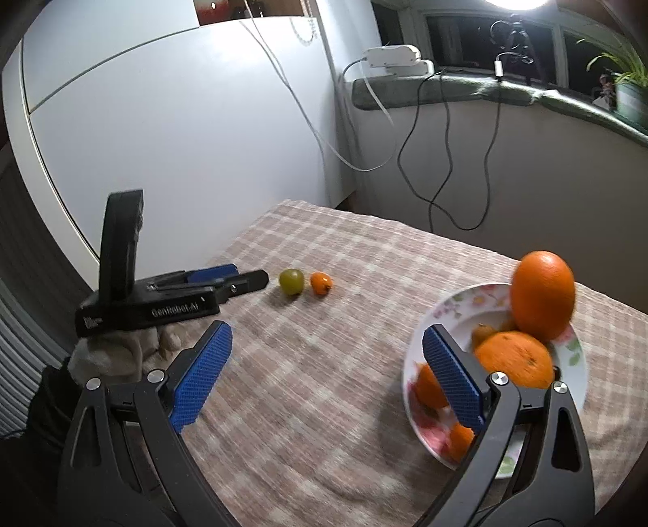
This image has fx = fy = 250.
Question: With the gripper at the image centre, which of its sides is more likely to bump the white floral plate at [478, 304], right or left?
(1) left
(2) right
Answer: 2

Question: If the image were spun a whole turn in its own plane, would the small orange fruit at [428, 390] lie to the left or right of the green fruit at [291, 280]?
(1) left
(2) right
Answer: 2

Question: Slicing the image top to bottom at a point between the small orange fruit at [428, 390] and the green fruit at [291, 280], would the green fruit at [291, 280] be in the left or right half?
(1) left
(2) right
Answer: 1

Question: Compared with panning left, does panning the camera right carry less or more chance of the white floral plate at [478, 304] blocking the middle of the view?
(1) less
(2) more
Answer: 2

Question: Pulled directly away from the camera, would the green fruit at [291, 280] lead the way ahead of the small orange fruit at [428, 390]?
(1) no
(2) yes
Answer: 2

